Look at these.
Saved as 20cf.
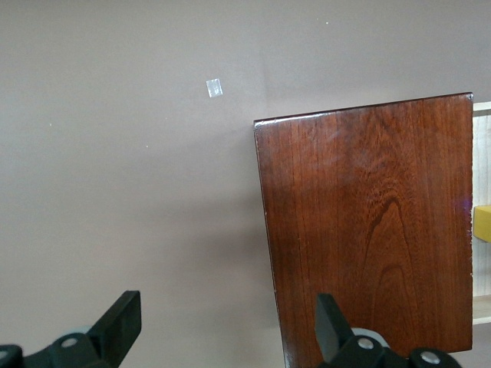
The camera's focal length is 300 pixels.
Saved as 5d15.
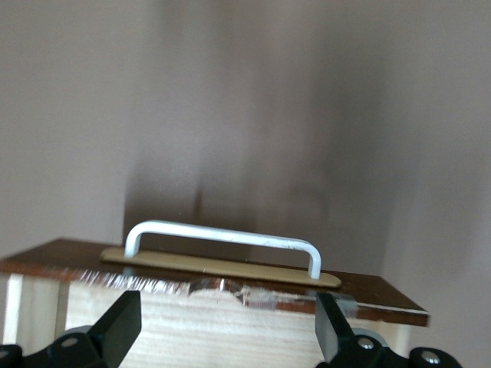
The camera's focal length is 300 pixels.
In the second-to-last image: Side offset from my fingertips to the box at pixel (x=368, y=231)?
right by 160 mm
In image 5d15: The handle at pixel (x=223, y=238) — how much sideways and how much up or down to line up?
left by 12 mm, up by 7 mm
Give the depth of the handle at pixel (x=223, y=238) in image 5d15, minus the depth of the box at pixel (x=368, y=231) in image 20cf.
-101 mm
